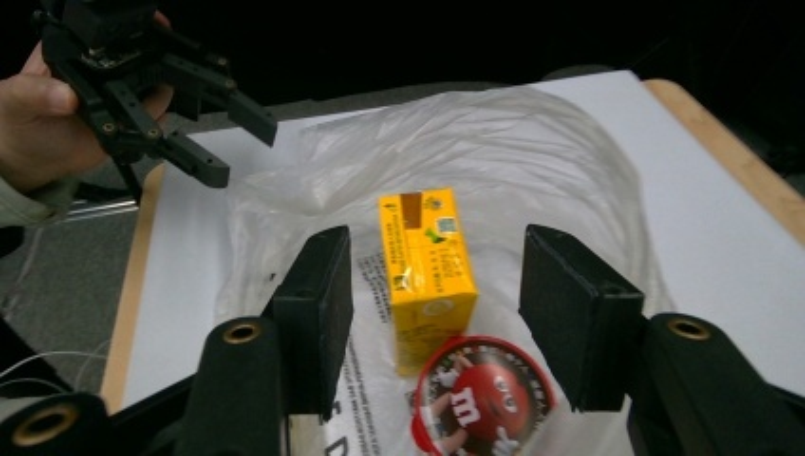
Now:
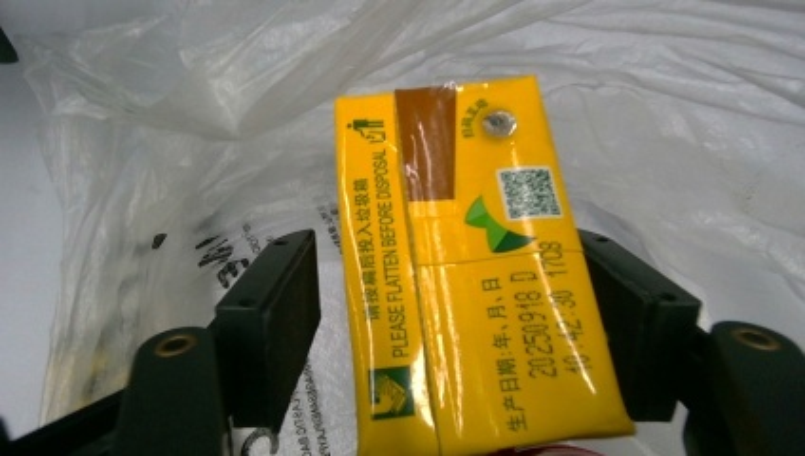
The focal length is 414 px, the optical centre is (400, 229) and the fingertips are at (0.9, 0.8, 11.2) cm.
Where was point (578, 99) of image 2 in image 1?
[486, 193]
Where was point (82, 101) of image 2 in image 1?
[249, 203]
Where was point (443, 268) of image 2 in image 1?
[417, 248]
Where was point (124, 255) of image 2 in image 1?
[258, 281]
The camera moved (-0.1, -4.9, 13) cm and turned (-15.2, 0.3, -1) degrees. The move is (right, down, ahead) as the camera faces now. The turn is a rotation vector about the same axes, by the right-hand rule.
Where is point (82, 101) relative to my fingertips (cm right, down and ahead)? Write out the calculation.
Match in image 1: (249, 203)
Lens distortion: small
Without the rotation = (249, 203) rotated by (15.2, -0.3, 1) degrees = (240, 85)
Shift in x = 240 - 82 = 158 px
Pixels from centre = 240 - 400 = -160 px
Depth = (focal length · move right - pixels from centre · move ahead) / shift = (414 · (-0.1) - (-160) · 13) / 158 = (-41.4 - (-2080)) / 158 = 2038.6 / 158 = 12.9 cm
Right of the camera = (x - centre x) · depth / focal length = (82 - 400) · 12.9 / 414 = -9.9 cm
Down from the camera = (y - centre y) · depth / focal length = (101 - 229) · 12.9 / 414 = -4.0 cm
From the fingertips = (right, down, depth) - fingertips = (-9.9, -4.0, 12.9) - (0.9, 0.8, 11.2) = (-10.8, -4.8, 1.7) cm
Between the fingers? no
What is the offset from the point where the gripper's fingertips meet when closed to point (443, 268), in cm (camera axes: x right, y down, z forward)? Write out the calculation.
Match in image 1: (417, 248)
Lens distortion: small
Without the rotation = (417, 248) rotated by (15.2, -0.3, 1) degrees = (416, 137)
Shift in y = 137 - 268 = -131 px
Pixels from centre = 137 - 229 = -92 px
Depth = (focal length · move down - pixels from centre · move ahead) / shift = (414 · (-4.9) - (-92) · 13) / (-131) = (-2028.6 - (-1196)) / (-131) = -832.6 / (-131) = 6.4 cm
Right of the camera = (x - centre x) · depth / focal length = (443 - 400) · 6.4 / 414 = 0.7 cm
Down from the camera = (y - centre y) · depth / focal length = (268 - 229) · 6.4 / 414 = 0.6 cm
From the fingertips = (right, down, depth) - fingertips = (0.7, 0.6, 6.4) - (0.9, 0.8, 11.2) = (-0.2, -0.2, -4.8) cm
Between the fingers? maybe
